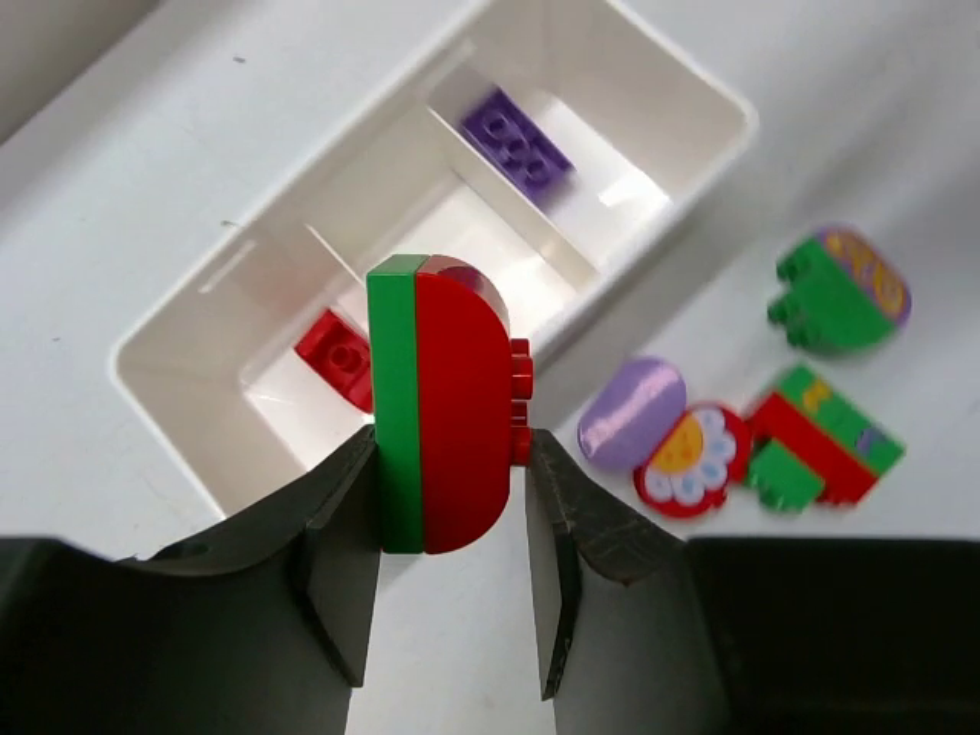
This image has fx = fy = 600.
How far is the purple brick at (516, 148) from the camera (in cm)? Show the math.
True size ≈ 6.6 cm
Edges: (477, 107), (556, 190)
Apparent size = √((556 − 477)² + (190 − 107)²) = 115 px
Distance from the camera = focal length × true size / apparent size = 600 × 6.6 / 115 = 34.4 cm
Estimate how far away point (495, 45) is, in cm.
31.0
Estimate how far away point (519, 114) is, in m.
0.34
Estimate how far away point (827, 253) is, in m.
0.30
